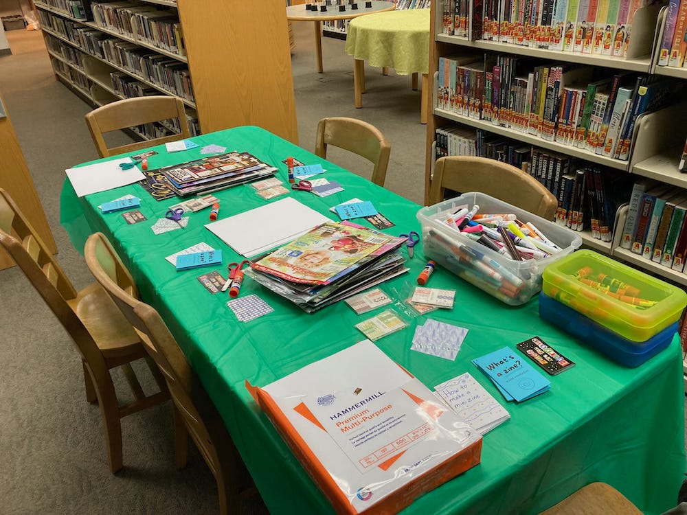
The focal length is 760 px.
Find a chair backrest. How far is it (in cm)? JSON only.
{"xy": [154, 340], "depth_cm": 125.5}
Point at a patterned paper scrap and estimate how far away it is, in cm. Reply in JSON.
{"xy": [380, 325], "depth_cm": 133.1}
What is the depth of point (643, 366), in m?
1.21
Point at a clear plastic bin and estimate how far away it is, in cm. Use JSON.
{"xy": [486, 258], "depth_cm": 135.7}
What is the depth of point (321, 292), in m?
1.38
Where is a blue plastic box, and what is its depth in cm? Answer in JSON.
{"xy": [604, 334], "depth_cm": 121.6}
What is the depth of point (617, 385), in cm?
117.9
